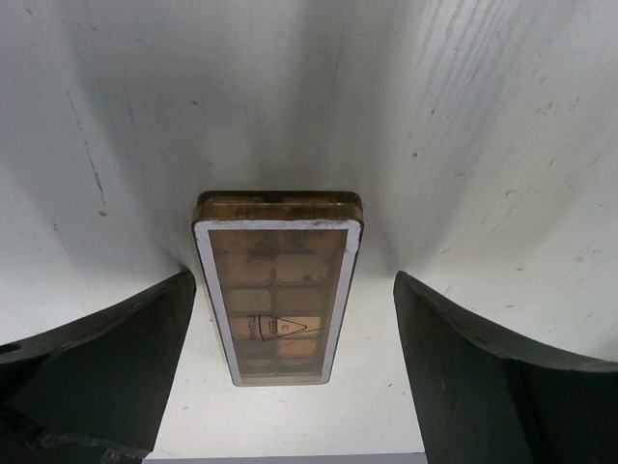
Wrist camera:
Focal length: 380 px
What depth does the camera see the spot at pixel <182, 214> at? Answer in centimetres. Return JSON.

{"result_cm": 12}

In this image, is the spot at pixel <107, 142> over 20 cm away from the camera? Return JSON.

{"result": false}

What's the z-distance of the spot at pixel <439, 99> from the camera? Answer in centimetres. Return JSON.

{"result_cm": 10}

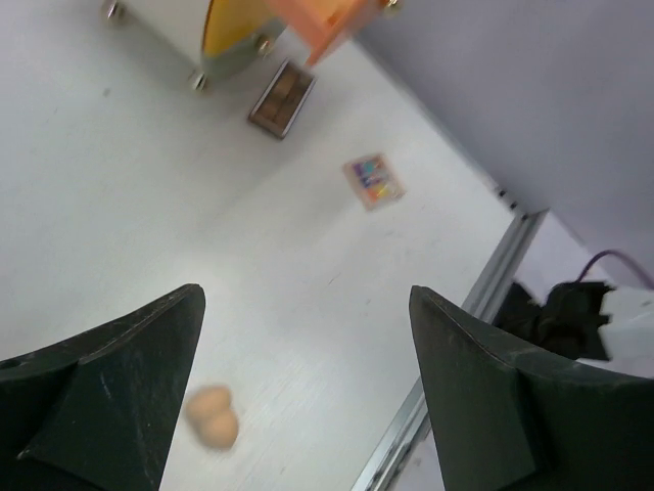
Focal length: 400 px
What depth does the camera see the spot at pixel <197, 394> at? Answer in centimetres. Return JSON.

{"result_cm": 35}

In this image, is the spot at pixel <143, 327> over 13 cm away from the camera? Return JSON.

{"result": false}

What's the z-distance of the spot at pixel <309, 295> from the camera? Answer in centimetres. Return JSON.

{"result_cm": 45}

